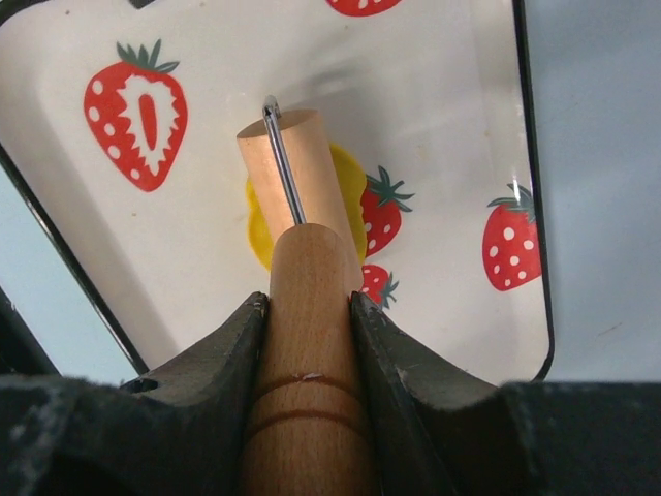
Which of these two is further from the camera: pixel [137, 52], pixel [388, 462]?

pixel [137, 52]

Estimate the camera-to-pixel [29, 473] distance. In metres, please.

roughly 0.030 m

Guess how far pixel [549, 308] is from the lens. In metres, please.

roughly 0.331 m

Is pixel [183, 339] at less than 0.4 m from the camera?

yes

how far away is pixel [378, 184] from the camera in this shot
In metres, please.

roughly 0.262 m

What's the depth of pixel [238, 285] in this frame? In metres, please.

roughly 0.255 m

